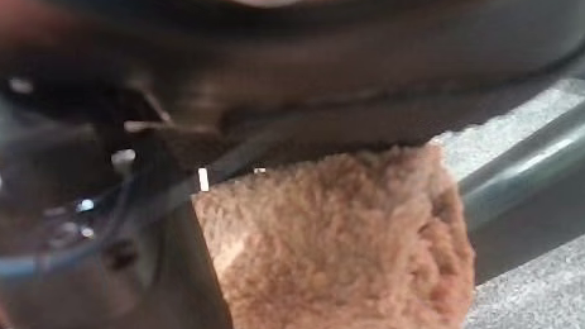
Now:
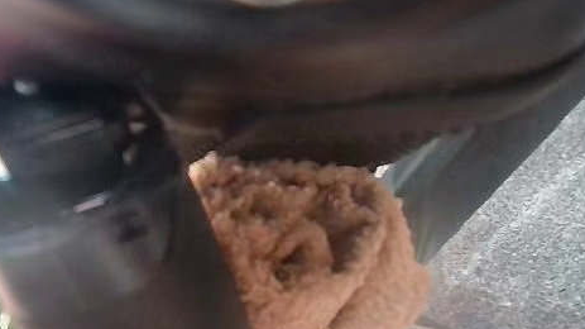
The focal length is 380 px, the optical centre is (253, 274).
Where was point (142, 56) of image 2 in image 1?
on the gripper
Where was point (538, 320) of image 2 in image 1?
out of view
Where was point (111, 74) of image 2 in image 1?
on the gripper
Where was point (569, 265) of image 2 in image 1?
out of view
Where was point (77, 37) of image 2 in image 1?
on the gripper
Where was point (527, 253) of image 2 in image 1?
out of view
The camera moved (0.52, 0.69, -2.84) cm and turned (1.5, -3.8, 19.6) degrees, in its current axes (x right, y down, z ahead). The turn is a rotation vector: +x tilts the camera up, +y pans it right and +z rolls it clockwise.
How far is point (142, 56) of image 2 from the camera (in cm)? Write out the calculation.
In image 1: it moves with the camera, so can't triangulate
Depth ≈ 4.9 cm
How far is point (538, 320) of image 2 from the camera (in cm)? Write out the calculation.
In image 1: out of view, so can't triangulate
Depth ≈ 55.1 cm
